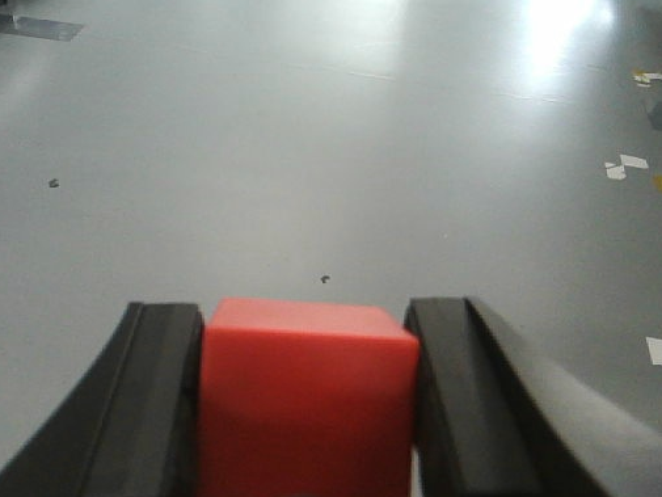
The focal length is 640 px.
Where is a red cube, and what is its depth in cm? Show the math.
Position in the image: (308, 382)
Endpoints: (199, 399), (411, 410)
Span in the image = sqrt((411 - 199)^2 + (410 - 399)^2) = 212 px
Actual span: about 3.4 cm
Distance from the camera = focal length * actual span / span in the image = 640 * 3.4 / 212 = 10.3 cm
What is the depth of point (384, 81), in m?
2.139
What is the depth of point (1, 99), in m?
2.001
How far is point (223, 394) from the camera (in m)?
0.101
